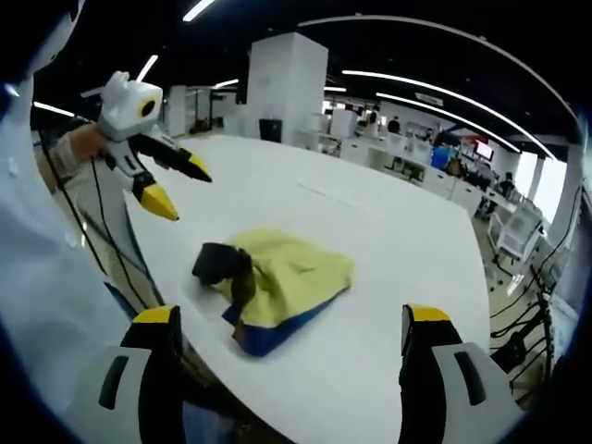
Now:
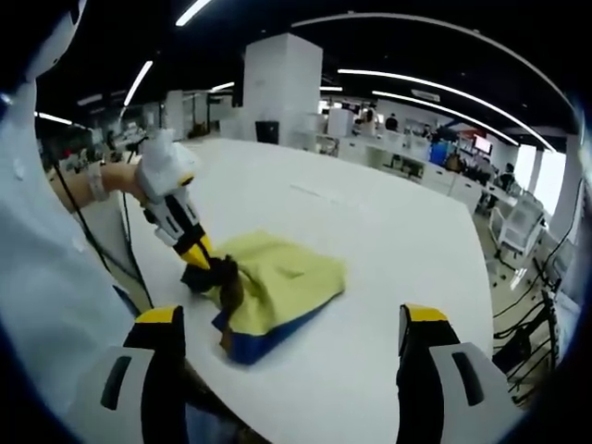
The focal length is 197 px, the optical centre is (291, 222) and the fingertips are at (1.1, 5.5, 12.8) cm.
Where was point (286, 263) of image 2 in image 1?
[296, 258]
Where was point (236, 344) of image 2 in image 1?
[248, 336]
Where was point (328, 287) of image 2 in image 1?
[336, 282]
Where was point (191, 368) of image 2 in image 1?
[197, 363]
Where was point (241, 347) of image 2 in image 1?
[253, 339]
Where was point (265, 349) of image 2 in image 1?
[276, 341]
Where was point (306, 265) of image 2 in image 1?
[315, 261]
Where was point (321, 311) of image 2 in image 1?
[329, 305]
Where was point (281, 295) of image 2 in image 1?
[292, 289]
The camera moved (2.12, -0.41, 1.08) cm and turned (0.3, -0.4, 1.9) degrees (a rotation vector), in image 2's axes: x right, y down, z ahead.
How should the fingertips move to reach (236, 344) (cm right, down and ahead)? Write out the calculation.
In image 1: (248, 336)
Lens distortion: too large to triangulate
Depth by eye ≈ 21.2 cm
Right of the camera ≈ -7.2 cm
Down from the camera ≈ 15.8 cm
Offset = (right, down, depth) - fingertips = (-7.2, 15.8, 21.2) - (1.1, 5.5, 12.8) = (-8.3, 10.3, 8.4) cm
If I closed now, would that point be between the fingertips? no
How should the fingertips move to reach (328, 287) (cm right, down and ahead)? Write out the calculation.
In image 1: (336, 282)
Lens distortion: small
Corrected for the turn = (336, 282) rotated by (-0.3, 0.4, -1.9) degrees = (340, 282)
Parallax in x = 340 - 328 = 12 px
Pixels from centre = 340 - 291 = 49 px
Depth = (focal length × move right - pixels from centre × move ahead) / parallax = (197 × 2.12 - 49 × 1.08) / 12 = (417.64 - 52.92) / 12 = 364.72 / 12 = 30.4 cm
Right of the camera ≈ 6.0 cm
Down from the camera ≈ 10.5 cm
Offset = (right, down, depth) - fingertips = (6.0, 10.5, 30.4) - (1.1, 5.5, 12.8) = (4.9, 5.0, 17.6) cm
If I closed now, would that point be between the fingertips? no
